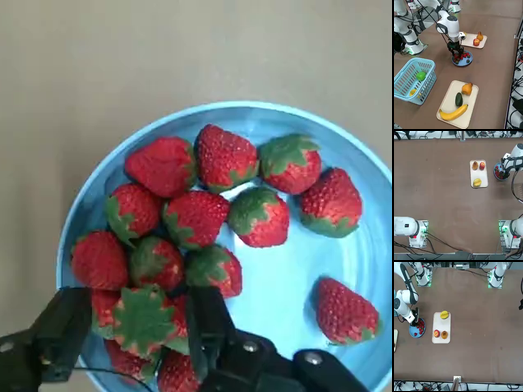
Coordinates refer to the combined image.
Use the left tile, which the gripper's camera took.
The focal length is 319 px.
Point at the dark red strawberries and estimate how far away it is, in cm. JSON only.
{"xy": [203, 215], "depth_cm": 16.4}
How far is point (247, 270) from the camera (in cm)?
19.1
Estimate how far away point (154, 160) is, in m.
0.161
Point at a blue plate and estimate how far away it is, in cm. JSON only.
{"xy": [380, 238], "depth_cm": 17.7}
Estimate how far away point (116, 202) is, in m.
0.166
